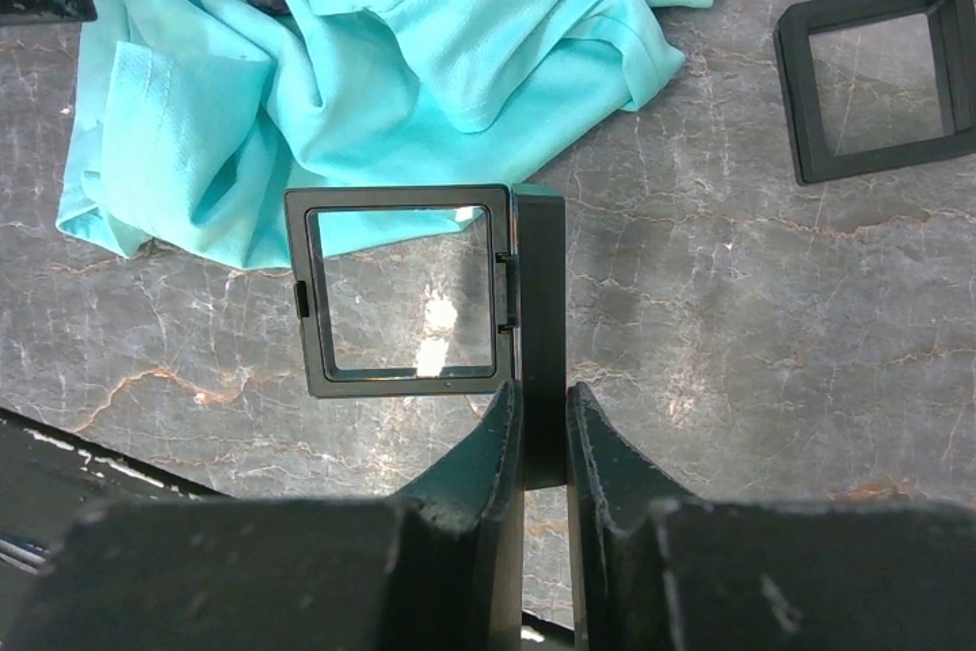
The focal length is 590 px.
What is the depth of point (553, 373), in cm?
13.0
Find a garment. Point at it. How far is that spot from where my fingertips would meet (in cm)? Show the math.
Where the fingertips would meet: pixel (548, 393), depth ≈ 15.0 cm
Garment: pixel (239, 105), depth ≈ 25.8 cm
Ahead = object depth - fingertip depth = 25.8 - 15.0 = 10.8 cm
Right of the fingertips ≈ -13.8 cm
Down from the fingertips ≈ -11.5 cm
Total distance = sqrt(ahead^2 + right^2 + down^2) = sqrt(10.8^2 + (-13.8)^2 + (-11.5)^2) = 21.0 cm
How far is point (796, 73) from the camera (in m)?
0.242
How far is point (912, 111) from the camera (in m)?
0.246
